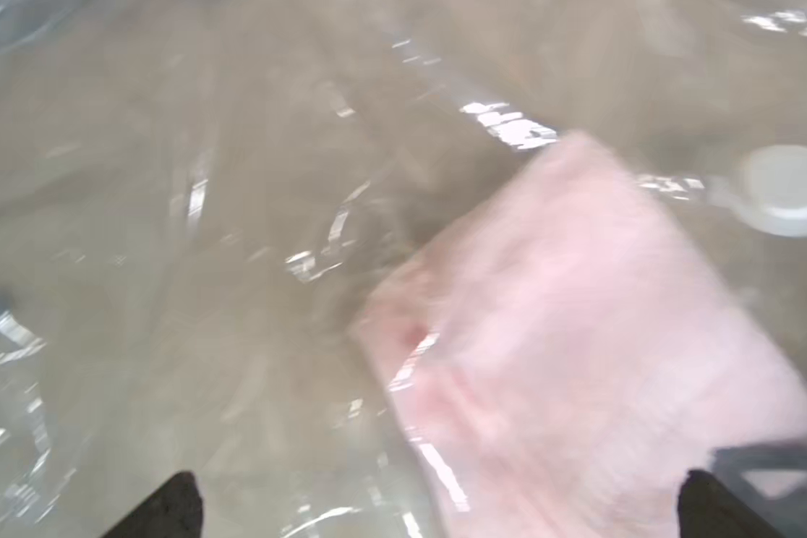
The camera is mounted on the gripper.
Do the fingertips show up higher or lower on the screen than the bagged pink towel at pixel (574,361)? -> lower
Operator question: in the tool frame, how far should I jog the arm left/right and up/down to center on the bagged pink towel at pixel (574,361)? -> 0.062 metres to the right; 0.073 metres down
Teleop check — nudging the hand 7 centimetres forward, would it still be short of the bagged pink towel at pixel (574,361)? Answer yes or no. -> yes
